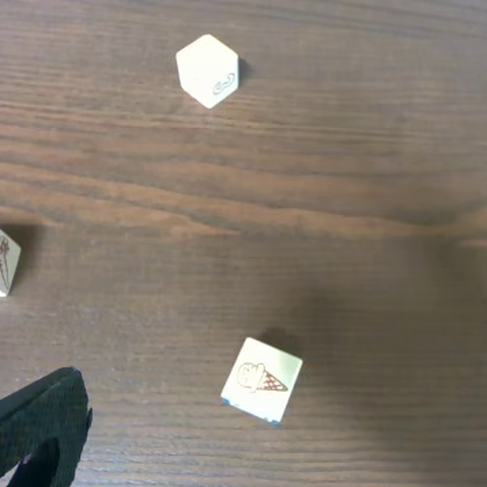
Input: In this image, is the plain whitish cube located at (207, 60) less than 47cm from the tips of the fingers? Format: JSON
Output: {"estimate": true}
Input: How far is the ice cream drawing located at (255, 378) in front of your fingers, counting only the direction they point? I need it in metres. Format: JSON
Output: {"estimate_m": 0.090}
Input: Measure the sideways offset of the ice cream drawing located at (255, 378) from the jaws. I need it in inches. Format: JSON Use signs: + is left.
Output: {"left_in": 0.8}
